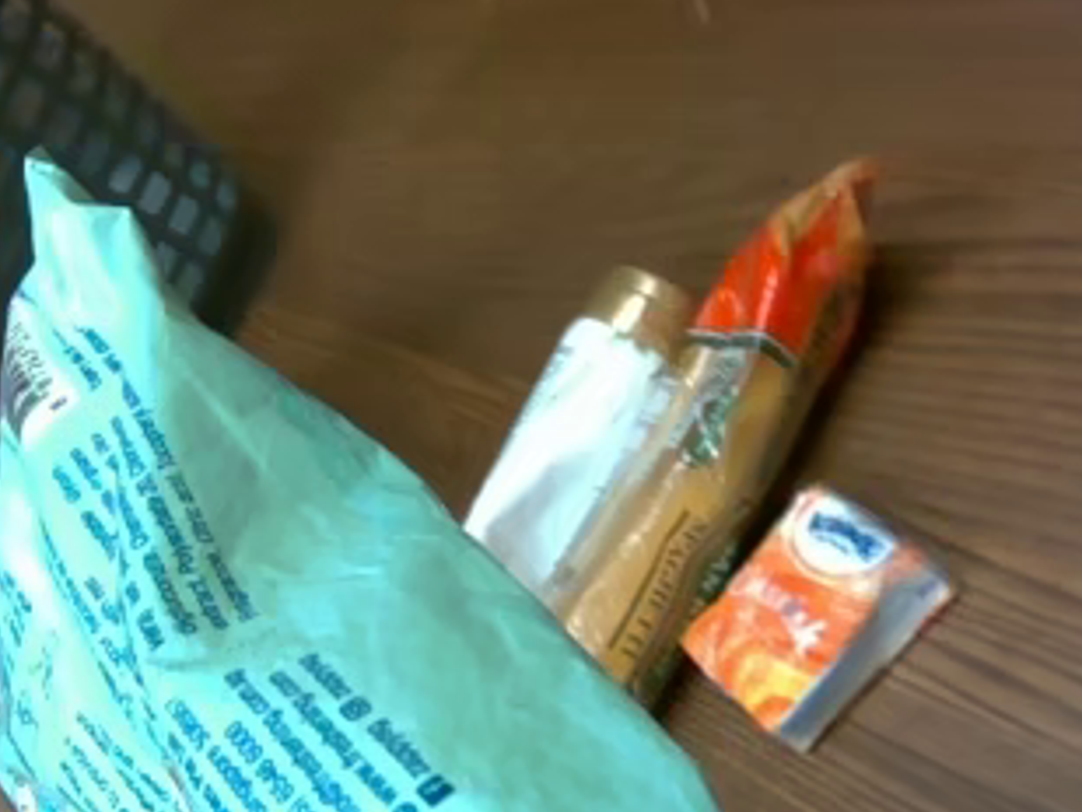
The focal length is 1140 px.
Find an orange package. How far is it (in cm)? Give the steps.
Position in the image: (835, 589)
Endpoints: (739, 699), (890, 528)
Size in pixels = √((890 − 739)² + (699 − 528)²) = 228 px
Physical size ≈ 7.3 cm
Distance = focal length × physical size / size in pixels = 1140 × 7.3 / 228 = 36.5 cm
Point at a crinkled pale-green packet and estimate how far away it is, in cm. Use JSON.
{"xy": [330, 764], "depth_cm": 8.1}
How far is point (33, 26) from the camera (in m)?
0.578
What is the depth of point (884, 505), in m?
0.396
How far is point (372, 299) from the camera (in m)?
0.645
